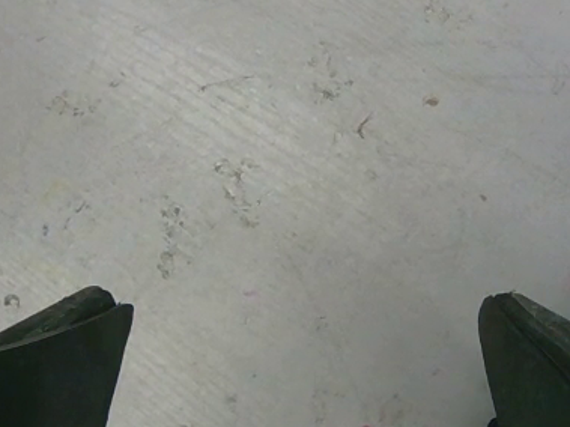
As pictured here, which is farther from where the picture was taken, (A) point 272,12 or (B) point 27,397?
(A) point 272,12

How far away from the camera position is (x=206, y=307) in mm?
257

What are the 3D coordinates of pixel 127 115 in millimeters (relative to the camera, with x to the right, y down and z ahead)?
(-63, -40, 267)

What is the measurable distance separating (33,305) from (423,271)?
155 millimetres

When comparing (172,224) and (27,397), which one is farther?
(172,224)

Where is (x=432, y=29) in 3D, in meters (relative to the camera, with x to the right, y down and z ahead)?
(0.059, -0.073, 0.260)

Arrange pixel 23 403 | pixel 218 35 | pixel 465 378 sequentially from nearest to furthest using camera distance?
pixel 23 403 → pixel 465 378 → pixel 218 35

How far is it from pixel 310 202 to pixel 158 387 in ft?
0.307

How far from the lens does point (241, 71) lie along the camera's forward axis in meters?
0.265

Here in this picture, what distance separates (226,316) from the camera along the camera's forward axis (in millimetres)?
256

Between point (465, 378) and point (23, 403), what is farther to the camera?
point (465, 378)

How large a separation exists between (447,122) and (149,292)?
0.443ft

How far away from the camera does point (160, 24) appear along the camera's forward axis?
269 millimetres

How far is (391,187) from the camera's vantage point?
0.256 m

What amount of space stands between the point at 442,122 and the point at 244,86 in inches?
3.16

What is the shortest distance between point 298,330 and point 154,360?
0.058 metres

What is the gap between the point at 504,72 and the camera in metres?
0.256

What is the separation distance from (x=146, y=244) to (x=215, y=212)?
30mm

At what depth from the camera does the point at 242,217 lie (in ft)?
0.850

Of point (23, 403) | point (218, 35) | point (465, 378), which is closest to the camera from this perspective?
point (23, 403)

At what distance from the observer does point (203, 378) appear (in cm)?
25.5

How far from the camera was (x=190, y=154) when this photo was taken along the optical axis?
0.263 metres

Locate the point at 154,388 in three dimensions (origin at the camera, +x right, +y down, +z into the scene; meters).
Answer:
(-0.051, 0.069, 0.256)
